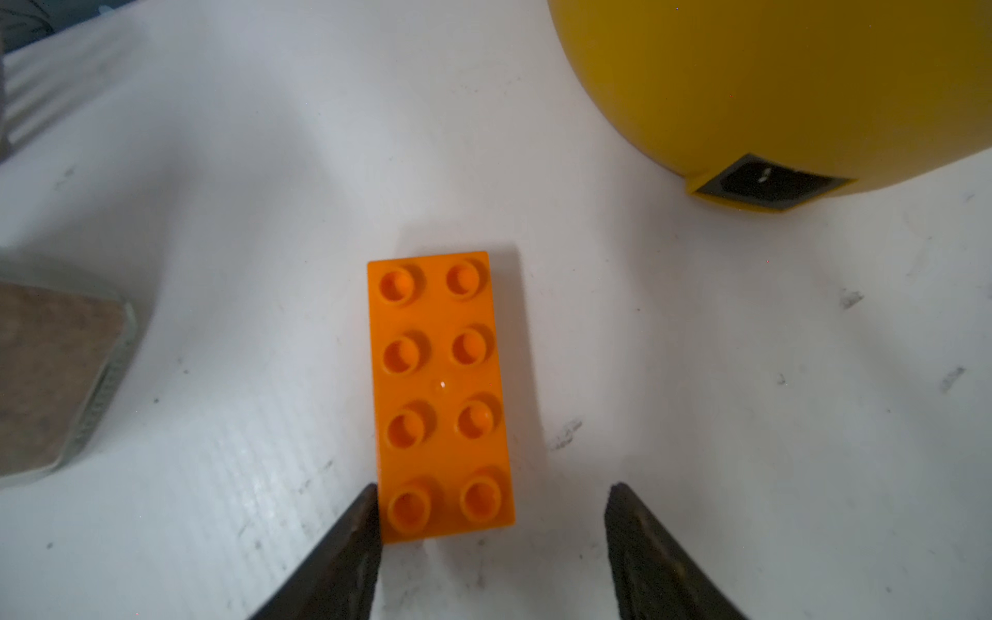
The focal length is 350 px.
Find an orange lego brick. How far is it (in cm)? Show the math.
Position in the image: (443, 391)
Edge pixels: (374, 403), (502, 390)
Apparent size = sqrt((502 - 374)^2 + (403 - 390)^2) = 129 px
Physical size ≈ 3.1 cm
Distance = focal length * physical size / apparent size = 350 * 3.1 / 129 = 8.4 cm
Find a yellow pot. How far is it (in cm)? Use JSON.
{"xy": [753, 81], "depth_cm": 7.7}
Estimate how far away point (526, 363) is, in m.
0.108
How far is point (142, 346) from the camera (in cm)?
10.0
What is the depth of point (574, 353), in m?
0.110
